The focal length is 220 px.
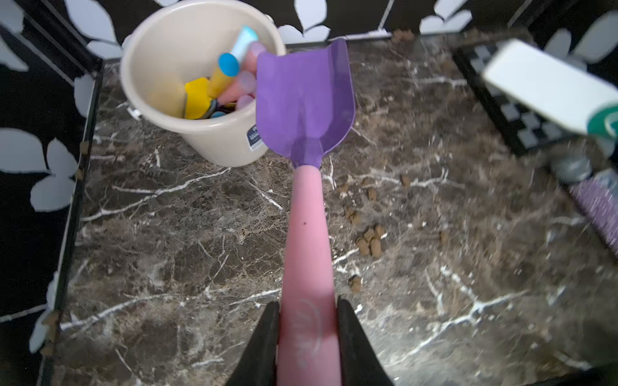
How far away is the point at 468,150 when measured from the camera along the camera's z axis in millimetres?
473

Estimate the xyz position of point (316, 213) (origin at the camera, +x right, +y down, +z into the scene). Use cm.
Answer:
(0.7, 1.2, 10.9)

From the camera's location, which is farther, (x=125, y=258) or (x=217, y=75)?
(x=125, y=258)

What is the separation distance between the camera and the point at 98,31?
473 millimetres

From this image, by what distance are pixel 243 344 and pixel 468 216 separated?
18.28 inches

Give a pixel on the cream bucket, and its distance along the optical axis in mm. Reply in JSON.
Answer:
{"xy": [214, 141], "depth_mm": 308}

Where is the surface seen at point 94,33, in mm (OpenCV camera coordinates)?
(-458, -317, 474)

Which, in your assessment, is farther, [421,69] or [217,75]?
[421,69]

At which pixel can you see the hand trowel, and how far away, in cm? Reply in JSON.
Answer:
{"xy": [304, 99], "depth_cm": 14.7}

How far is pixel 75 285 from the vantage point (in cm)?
35.8

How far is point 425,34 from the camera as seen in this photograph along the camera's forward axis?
0.61 metres

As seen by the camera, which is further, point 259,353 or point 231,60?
point 231,60

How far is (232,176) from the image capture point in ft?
1.41

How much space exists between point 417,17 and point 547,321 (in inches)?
26.57

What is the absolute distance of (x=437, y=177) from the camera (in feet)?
1.48

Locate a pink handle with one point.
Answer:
[309, 250]

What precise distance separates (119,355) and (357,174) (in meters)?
0.49

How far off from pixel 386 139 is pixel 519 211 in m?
0.29

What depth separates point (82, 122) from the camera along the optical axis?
489 millimetres

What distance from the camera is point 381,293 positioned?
0.38 meters
